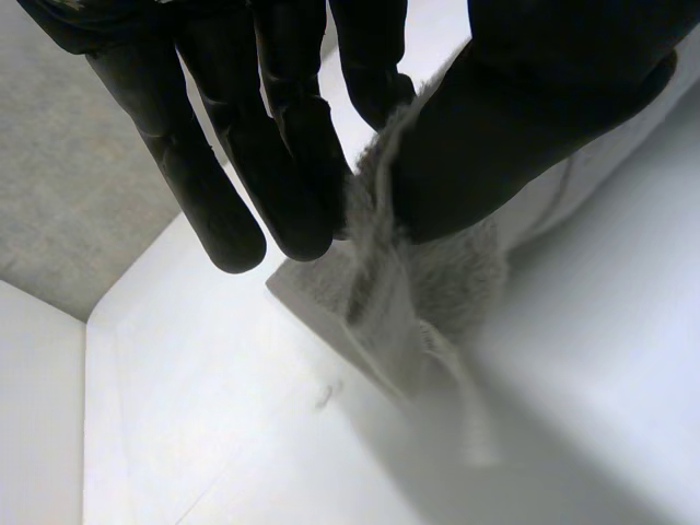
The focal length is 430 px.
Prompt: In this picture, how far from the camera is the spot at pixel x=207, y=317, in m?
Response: 0.469 m

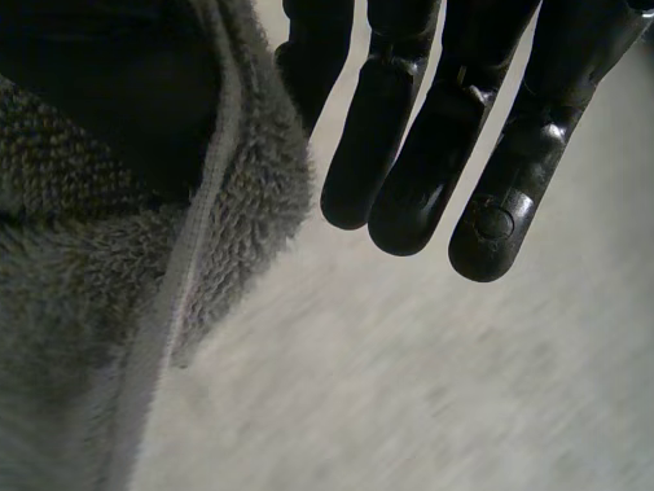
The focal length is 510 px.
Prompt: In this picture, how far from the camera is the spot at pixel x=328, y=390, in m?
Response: 0.603 m

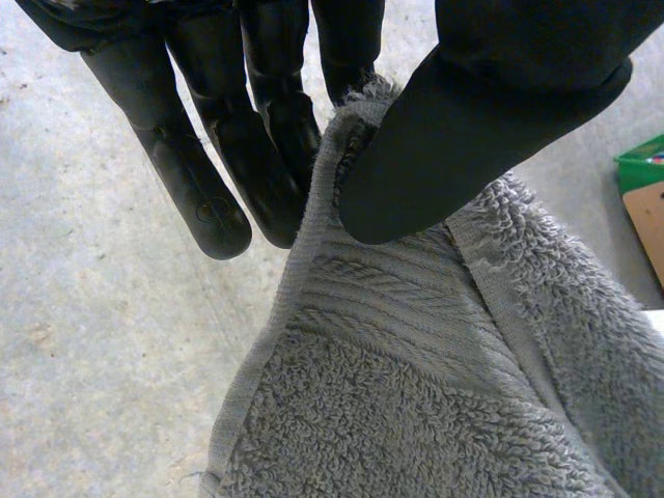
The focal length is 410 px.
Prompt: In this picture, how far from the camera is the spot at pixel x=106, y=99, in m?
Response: 0.697 m

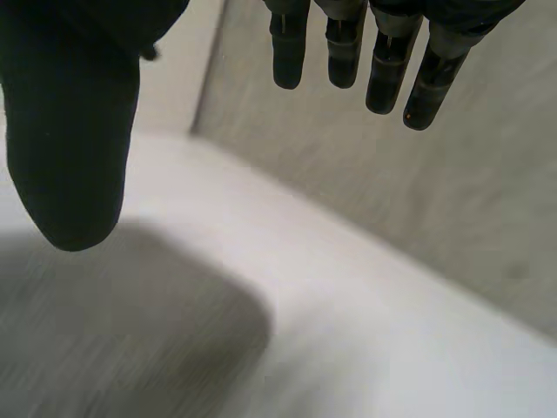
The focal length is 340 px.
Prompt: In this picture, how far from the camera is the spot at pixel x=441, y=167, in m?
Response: 0.574 m

